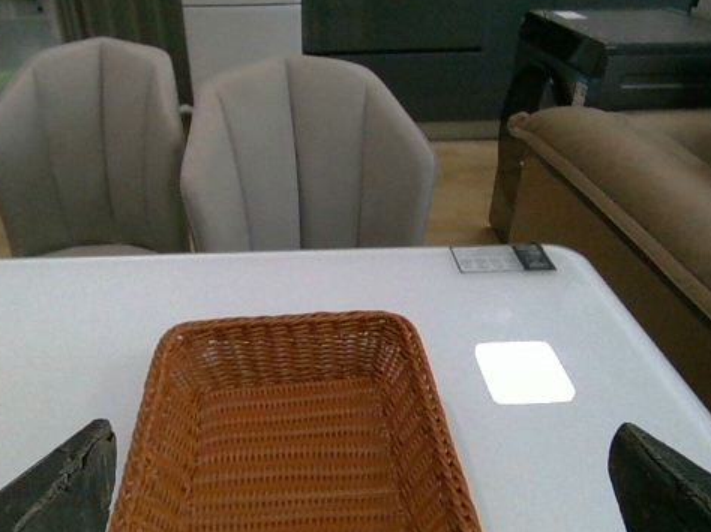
Query: If I'm the end effector, what's the offset to the basket at pixel (294, 516) from my fingertips, in centimeters? Digits only. Count right and up and forward as positive.
Result: [-2.4, -30.6, +24.4]
